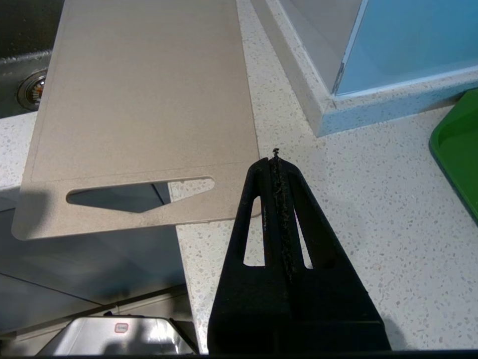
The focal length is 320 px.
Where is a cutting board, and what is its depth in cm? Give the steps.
Position in the image: (147, 120)
Opposite edges: (37, 119), (253, 119)
Span in pixels = 253 - 37 = 216 px
Actual span ≈ 22.9 cm
Distance from the camera = focal length * actual span / span in pixels = 320 * 22.9 / 216 = 33.9 cm
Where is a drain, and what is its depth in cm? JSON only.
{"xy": [32, 86], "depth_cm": 66.8}
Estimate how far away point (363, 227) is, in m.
0.297
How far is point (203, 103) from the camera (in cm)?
34.1
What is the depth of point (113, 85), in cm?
35.4
